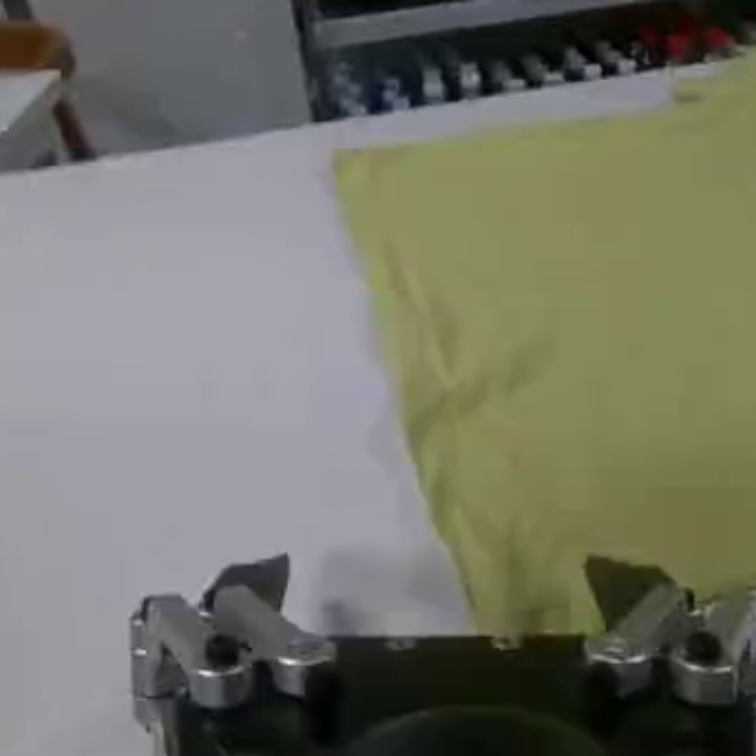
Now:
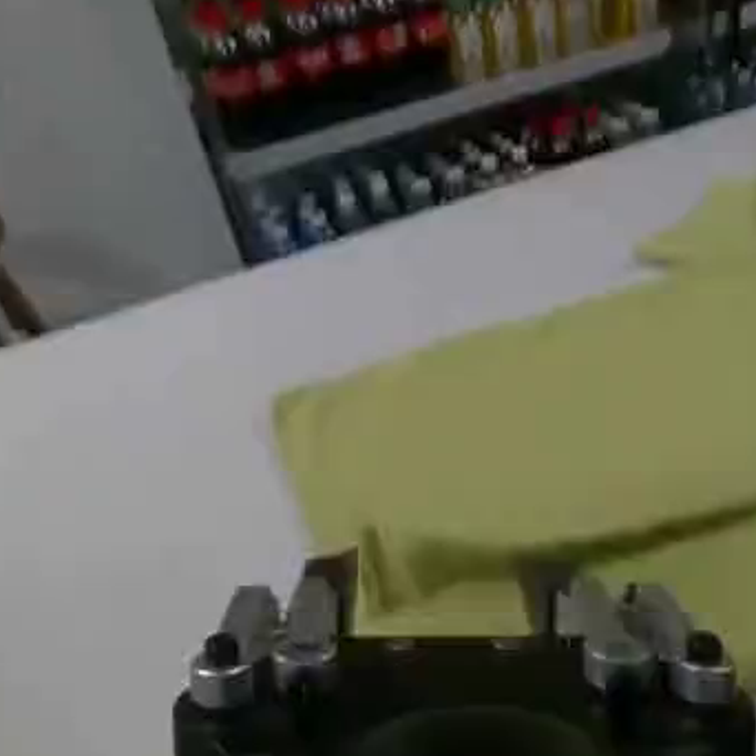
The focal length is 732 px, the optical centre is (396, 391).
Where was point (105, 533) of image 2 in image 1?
[140, 360]
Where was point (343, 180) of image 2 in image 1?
[434, 69]
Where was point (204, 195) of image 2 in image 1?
[283, 66]
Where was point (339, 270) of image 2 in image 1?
[428, 136]
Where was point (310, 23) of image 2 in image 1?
out of view
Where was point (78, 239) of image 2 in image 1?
[148, 93]
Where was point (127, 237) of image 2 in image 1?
[198, 99]
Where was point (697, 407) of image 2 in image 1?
out of view
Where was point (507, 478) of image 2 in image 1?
[601, 369]
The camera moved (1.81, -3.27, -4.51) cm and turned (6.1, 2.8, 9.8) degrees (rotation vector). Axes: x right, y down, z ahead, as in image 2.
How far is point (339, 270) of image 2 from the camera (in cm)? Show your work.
Match in image 1: (428, 136)
Lens distortion: small
Without the rotation = (428, 136) rotated by (-6.1, -2.8, -9.8) degrees = (356, 221)
Parallax in y = 221 - 270 = -49 px
Pixels from centre = 221 - 391 = -170 px
Depth = (focal length × move down - pixels from centre × move ahead) / parallax = (732 × (-3.27) - (-170) × (-4.51)) / (-49) = (-2393.64 - 766.7) / (-49) = -3160.34 / (-49) = 64.5 cm
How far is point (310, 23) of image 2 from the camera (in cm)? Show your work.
Match in image 1: out of view, so can't triangulate
Depth by eye ≈ 126.5 cm
